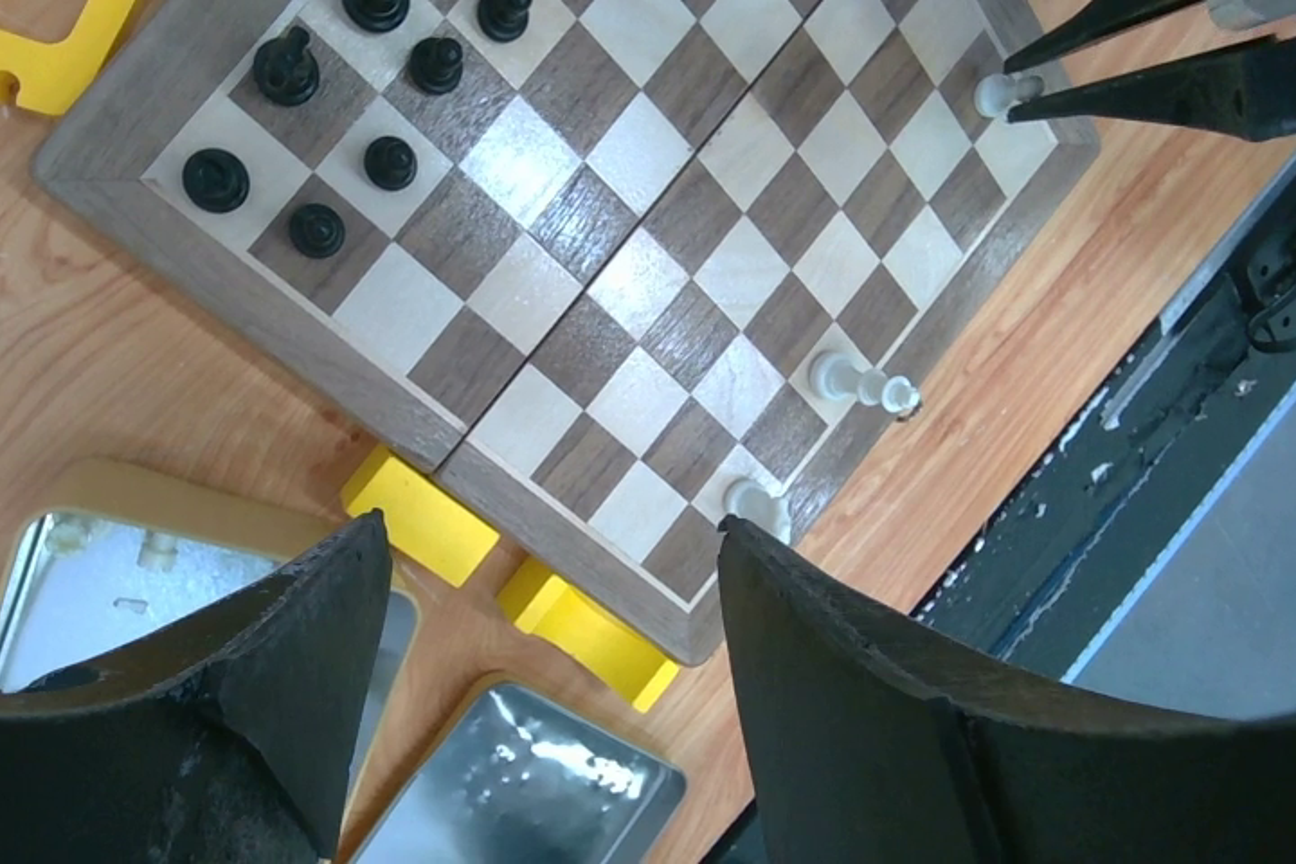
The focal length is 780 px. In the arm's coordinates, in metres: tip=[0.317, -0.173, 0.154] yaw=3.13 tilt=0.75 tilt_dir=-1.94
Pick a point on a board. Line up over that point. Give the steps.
Board: at (713, 197)
Where the gripper would land: (443, 424)
Error right in the picture ≈ 0.097 m
Error up in the picture ≈ 0.078 m
Picture right, in the arm's axes = (cos(yaw), sin(yaw)) = (cos(3.13), sin(3.13)) = (-1.000, 0.012)
Picture up, in the arm's axes = (-sin(yaw), cos(yaw)) = (-0.012, -1.000)
Move = error right × picture right + error up × picture up = 0.097 × (-1.000, 0.012) + 0.078 × (-0.012, -1.000) = (-0.098, -0.077) m
Target = tip + move = (0.317, -0.173) + (-0.098, -0.077) = (0.219, -0.250) m
Length of the move = √((-0.098)² + (-0.077)²) = 0.125 m
Lined up to begin with (within 0.02 m)? 0.125 ≥ 0.02, so no
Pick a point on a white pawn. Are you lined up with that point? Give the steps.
White pawn: at (841, 382)
Where the gripper would land: (443, 424)
Error right in the picture ≈ 0.152 m
Error up in the picture ≈ 0.012 m
Picture right, in the arm's axes = (cos(yaw), sin(yaw)) = (cos(3.13), sin(3.13)) = (-1.000, 0.012)
Picture up, in the arm's axes = (-sin(yaw), cos(yaw)) = (-0.012, -1.000)
Move = error right × picture right + error up × picture up = 0.152 × (-1.000, 0.012) + 0.012 × (-0.012, -1.000) = (-0.152, -0.010) m
Target = tip + move = (0.317, -0.173) + (-0.152, -0.010) = (0.165, -0.183) m
Length of the move = √((-0.152)² + (-0.010)²) = 0.152 m
Lined up (within 0.02 m)? 0.152 ≥ 0.02, so no
